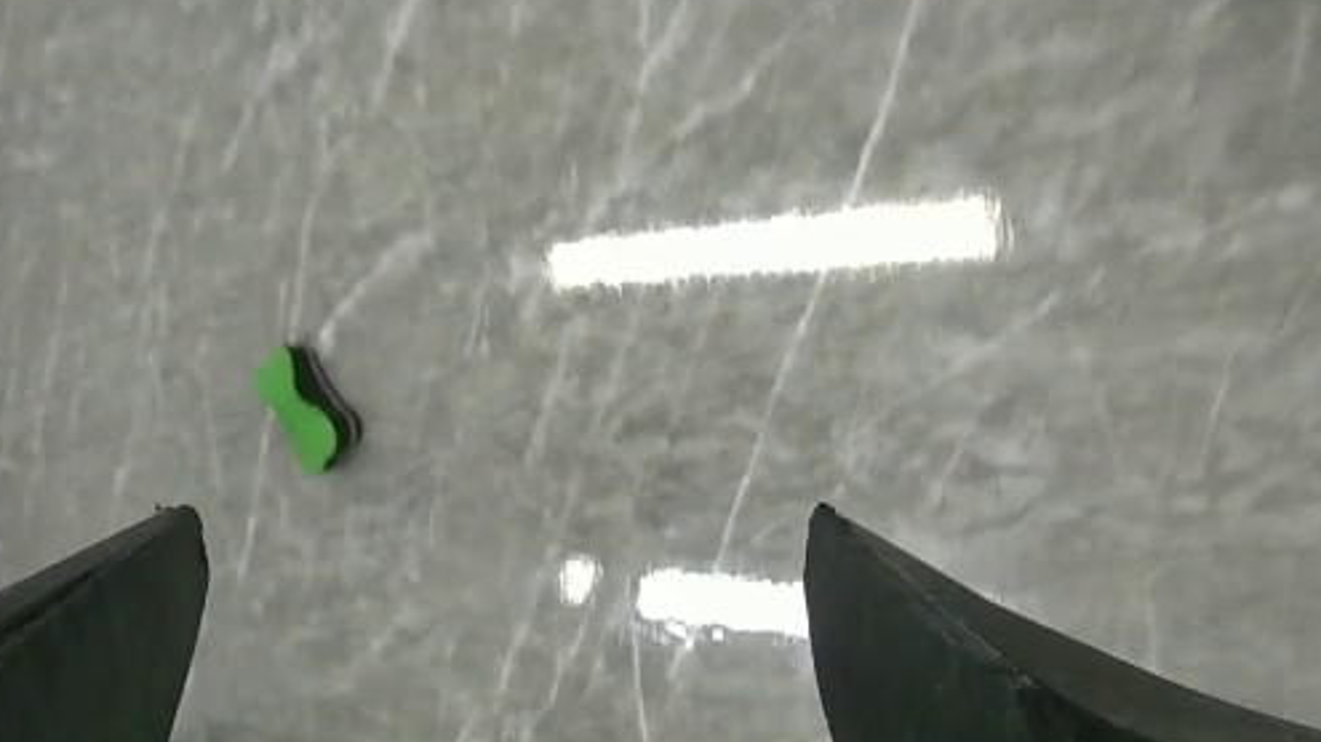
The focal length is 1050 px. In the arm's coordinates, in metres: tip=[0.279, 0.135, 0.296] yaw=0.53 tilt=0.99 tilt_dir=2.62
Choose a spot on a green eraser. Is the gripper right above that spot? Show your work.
Green eraser: pixel (321, 425)
Where the gripper would land: (1007, 415)
Offset right in the image ~ -0.334 m
Offset up in the image ~ -0.018 m
Image right, in the arm's axes = (cos(yaw), sin(yaw)) = (cos(0.53), sin(0.53)) = (0.863, 0.506)
Image up, in the arm's axes = (-sin(yaw), cos(yaw)) = (-0.506, 0.863)
Move = offset right * image right + offset up * image up = -0.334 * (0.863, 0.506) + (-0.018) * (-0.506, 0.863) = (-0.279, -0.185) m
New position = tip + move = (0.279, 0.135) + (-0.279, -0.185) = (0.000, -0.050) m
Length of the move = sqrt((-0.279)**2 + (-0.185)**2) = 0.335 m
Lined up (within 0.02 m)? 0.335 >= 0.02, so no
